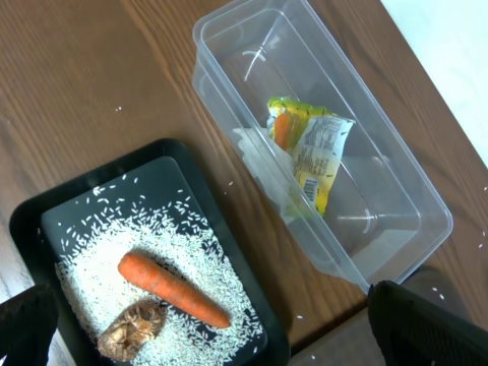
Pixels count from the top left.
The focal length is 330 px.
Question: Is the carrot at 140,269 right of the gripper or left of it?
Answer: left

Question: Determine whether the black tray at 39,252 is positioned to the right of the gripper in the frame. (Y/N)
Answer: N

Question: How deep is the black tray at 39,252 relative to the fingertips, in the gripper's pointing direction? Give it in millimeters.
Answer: 198 millimeters

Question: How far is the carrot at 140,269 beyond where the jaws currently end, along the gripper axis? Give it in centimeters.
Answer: 18.9 centimeters

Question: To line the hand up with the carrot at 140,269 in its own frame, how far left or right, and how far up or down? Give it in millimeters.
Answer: left by 73 millimeters; down by 152 millimeters

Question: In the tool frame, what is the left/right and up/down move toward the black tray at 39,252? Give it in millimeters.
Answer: left by 178 millimeters; down by 138 millimeters

